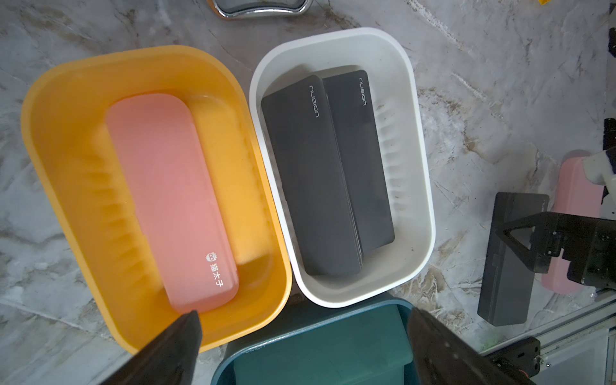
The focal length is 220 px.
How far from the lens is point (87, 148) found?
0.661 ft

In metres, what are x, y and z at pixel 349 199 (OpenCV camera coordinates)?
(0.046, 0.000, 0.222)

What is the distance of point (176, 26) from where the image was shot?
222 millimetres

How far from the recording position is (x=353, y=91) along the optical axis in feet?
0.782

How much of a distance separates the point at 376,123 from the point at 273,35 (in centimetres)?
15.3

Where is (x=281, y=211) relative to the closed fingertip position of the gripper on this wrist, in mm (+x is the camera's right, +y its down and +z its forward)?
(-22, -41, 106)

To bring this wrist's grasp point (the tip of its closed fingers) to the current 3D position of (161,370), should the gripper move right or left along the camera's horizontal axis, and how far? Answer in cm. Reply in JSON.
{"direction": "left", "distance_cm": 4.6}

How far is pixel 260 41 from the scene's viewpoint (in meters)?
0.238

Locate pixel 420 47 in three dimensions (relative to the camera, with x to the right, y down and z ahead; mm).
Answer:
(150, -185, 279)

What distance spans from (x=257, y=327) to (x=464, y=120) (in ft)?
1.197

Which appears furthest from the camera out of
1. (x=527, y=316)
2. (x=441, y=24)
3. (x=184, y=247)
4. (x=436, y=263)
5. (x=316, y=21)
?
(x=527, y=316)

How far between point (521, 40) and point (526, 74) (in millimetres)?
45

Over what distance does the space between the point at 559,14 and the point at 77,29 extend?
23.89 inches

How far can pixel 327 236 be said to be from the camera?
0.772 feet

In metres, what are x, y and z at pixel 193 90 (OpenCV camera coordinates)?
(-0.112, -0.105, 0.219)

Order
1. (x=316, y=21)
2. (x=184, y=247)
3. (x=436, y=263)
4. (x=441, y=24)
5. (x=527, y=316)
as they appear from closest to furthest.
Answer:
(x=184, y=247) < (x=316, y=21) < (x=441, y=24) < (x=436, y=263) < (x=527, y=316)

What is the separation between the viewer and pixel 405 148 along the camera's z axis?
0.242 meters

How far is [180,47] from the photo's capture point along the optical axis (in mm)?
170

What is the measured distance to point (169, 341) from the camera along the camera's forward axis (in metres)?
0.075

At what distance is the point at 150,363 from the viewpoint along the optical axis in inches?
2.60

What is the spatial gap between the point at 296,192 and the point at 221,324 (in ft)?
0.490

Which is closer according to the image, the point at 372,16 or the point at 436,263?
the point at 372,16

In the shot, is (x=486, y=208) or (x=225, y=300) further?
(x=486, y=208)

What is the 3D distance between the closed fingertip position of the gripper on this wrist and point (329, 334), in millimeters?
177

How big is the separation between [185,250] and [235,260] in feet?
0.184

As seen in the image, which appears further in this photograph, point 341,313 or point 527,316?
point 527,316

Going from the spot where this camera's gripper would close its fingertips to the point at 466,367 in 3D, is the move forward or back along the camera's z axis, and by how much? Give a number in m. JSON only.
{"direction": "back", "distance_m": 0.033}
